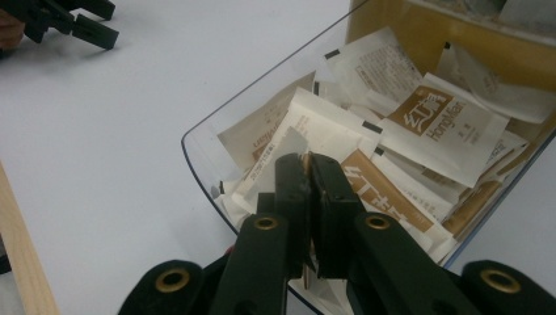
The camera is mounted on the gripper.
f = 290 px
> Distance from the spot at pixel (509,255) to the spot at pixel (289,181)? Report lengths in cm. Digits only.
15
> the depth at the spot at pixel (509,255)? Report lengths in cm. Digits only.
16
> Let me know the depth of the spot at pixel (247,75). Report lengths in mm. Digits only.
275
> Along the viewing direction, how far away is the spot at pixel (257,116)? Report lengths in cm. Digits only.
16
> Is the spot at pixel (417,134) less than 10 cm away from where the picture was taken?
Nope.
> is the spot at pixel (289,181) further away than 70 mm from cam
Yep.
